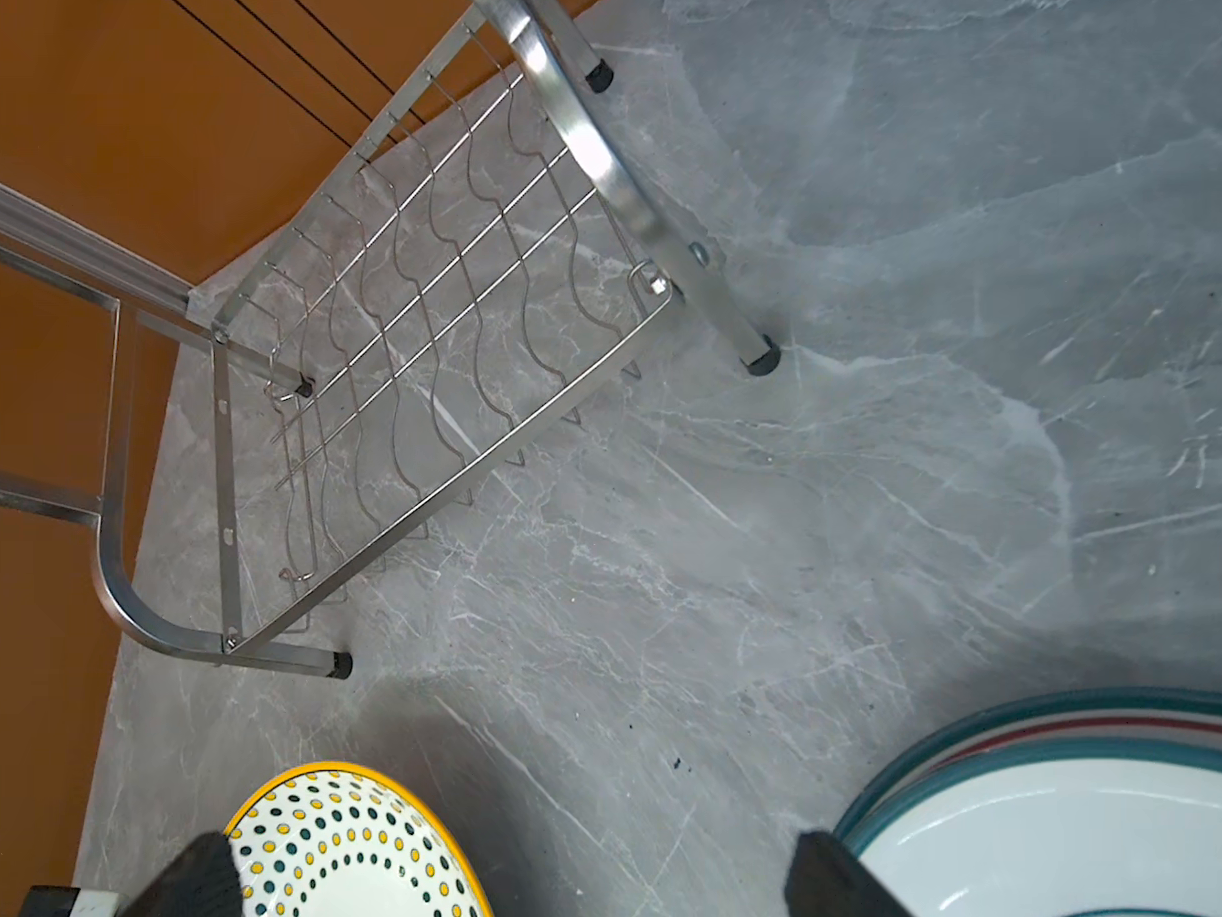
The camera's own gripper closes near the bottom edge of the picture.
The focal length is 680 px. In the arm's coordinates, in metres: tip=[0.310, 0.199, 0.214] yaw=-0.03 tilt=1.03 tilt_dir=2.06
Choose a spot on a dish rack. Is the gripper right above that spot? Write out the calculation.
Dish rack: pixel (582, 130)
Going straight down, the gripper lands at: (869, 802)
Error right in the picture ≈ -0.020 m
Error up in the picture ≈ 0.191 m
Picture right, in the arm's axes = (cos(yaw), sin(yaw)) = (cos(-0.03), sin(-0.03)) = (1.000, -0.030)
Picture up, in the arm's axes = (-sin(yaw), cos(yaw)) = (0.030, 1.000)
Move = error right × picture right + error up × picture up = -0.020 × (1.000, -0.030) + 0.191 × (0.030, 1.000) = (-0.014, 0.192) m
Goal = tip + move = (0.310, 0.199) + (-0.014, 0.192) = (0.296, 0.391) m
Distance to move = √((-0.014)² + 0.192²) = 0.193 m
Lined up (within 0.02 m)? 0.193 ≥ 0.02, so no
